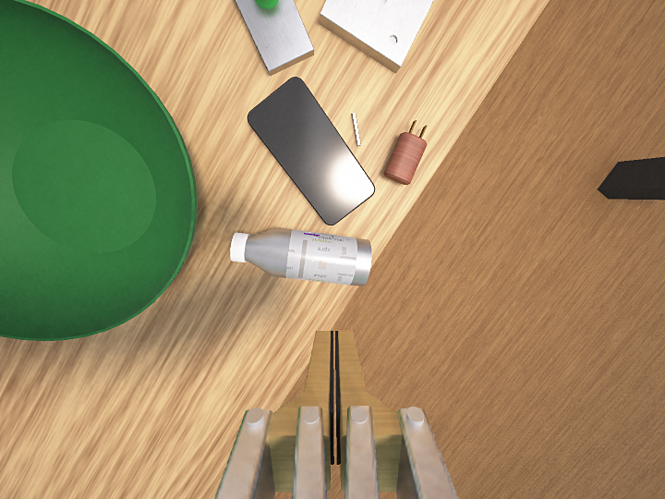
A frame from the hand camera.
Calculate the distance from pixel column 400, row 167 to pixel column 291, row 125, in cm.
approx. 12.1 centimeters
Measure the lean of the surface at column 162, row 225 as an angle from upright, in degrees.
approx. 58 deg
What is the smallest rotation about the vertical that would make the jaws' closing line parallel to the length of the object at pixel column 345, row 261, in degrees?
approx. 9 deg
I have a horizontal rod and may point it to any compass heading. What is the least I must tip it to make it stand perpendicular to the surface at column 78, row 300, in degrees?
approx. 46 deg
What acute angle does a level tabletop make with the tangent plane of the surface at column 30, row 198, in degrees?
approx. 0 deg
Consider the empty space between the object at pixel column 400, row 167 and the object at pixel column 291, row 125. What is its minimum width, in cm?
approx. 1.4 centimeters
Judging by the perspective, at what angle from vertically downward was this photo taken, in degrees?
approx. 13 deg
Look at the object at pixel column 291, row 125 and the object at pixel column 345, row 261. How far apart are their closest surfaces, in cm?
approx. 1.3 centimeters
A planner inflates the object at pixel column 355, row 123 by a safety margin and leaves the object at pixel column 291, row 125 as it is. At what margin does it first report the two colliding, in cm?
approx. 0.9 centimeters
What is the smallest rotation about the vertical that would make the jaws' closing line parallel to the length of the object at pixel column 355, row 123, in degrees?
approx. 79 deg
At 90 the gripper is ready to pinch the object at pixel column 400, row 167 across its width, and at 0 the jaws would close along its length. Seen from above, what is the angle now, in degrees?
approx. 67 deg
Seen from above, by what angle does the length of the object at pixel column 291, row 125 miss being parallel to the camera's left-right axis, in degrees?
approx. 53 deg
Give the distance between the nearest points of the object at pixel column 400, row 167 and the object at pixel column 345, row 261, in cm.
approx. 7.1 centimeters
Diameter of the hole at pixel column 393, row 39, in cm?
approx. 0.9 centimeters
